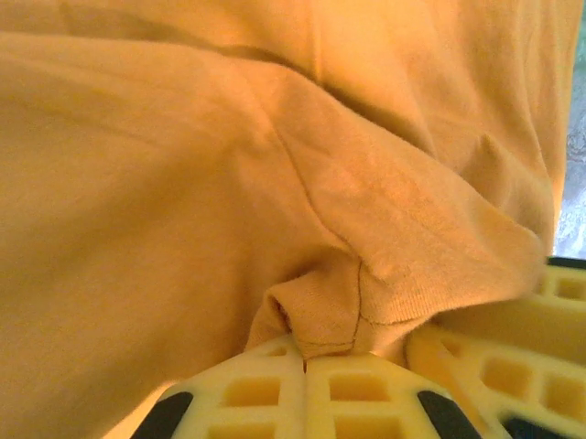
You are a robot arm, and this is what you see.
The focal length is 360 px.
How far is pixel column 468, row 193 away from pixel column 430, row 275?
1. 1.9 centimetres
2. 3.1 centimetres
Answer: 2
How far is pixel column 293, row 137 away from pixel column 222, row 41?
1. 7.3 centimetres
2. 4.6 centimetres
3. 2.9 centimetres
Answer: 3
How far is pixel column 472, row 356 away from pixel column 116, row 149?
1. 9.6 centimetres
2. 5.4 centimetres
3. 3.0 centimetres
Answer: 1
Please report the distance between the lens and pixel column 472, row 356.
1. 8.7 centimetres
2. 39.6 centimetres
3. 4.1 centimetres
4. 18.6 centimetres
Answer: 1
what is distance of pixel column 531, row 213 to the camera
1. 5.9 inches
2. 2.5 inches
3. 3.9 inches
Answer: 1
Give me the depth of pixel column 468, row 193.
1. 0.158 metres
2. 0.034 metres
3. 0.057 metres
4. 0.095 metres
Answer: 4
